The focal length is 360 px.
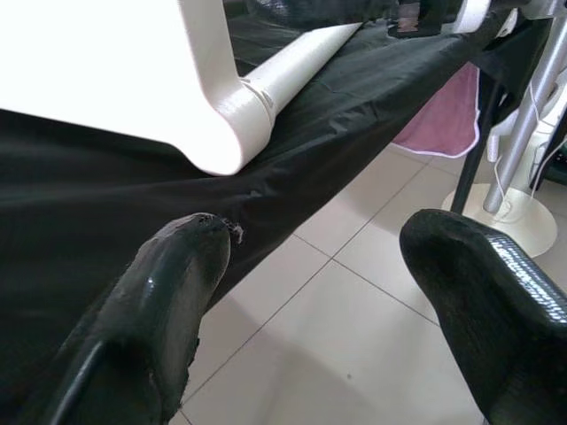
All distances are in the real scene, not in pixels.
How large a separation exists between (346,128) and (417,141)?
484 mm

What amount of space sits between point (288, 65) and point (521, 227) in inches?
37.58

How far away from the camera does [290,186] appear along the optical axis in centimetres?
24.7

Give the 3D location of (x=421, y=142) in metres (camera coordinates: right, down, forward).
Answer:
(0.263, -0.130, 0.709)

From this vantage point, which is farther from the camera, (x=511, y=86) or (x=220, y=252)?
(x=511, y=86)

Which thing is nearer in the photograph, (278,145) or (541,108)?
(278,145)

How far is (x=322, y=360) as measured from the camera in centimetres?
84.1

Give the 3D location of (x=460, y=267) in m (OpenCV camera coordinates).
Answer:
(0.036, 0.012, 0.075)

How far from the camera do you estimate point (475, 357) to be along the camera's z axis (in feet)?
0.226

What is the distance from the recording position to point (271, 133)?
0.912 feet

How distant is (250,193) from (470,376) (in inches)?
7.02

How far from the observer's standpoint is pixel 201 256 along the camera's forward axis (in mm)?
81

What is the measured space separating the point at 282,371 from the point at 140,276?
0.857 m

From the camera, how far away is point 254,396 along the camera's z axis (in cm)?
81.3

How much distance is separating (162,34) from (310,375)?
79.8 cm

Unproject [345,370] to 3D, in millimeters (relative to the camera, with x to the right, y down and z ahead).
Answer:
(132, 369, 822)

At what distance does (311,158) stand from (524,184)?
106.8 cm

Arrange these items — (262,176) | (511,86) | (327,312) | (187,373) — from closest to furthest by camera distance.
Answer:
(187,373) < (262,176) < (511,86) < (327,312)

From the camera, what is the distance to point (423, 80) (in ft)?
1.148

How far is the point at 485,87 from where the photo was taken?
601mm

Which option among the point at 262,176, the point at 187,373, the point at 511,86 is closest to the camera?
the point at 187,373

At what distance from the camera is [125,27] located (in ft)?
0.672
